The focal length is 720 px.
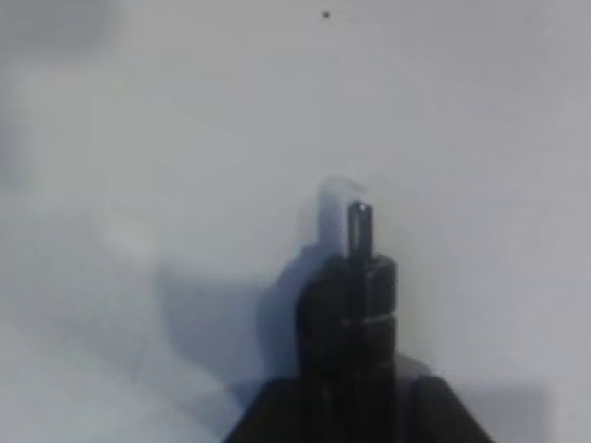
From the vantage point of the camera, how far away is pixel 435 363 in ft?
0.387

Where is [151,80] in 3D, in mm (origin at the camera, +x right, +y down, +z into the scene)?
(-22, -21, 110)

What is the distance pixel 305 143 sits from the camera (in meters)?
0.111

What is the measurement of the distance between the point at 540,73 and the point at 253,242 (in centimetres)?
5.2

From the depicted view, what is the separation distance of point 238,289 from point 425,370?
1.34 inches

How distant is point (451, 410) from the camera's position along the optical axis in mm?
102

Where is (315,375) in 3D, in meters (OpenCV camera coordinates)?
(0.003, 0.024, 0.111)

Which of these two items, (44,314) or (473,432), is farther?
(44,314)

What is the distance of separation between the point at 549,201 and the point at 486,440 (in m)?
0.040

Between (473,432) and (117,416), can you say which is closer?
(473,432)

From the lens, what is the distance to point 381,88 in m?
0.109

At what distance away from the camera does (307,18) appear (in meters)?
0.108

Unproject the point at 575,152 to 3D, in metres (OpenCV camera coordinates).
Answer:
(0.044, -0.011, 0.111)

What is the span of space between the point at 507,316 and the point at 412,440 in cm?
2.7

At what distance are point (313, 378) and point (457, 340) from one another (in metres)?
0.025

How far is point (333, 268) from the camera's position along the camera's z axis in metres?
0.112

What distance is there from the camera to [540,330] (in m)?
0.116

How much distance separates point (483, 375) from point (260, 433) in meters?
0.042

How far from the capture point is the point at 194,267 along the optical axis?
0.116 m

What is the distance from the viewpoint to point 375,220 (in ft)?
0.373
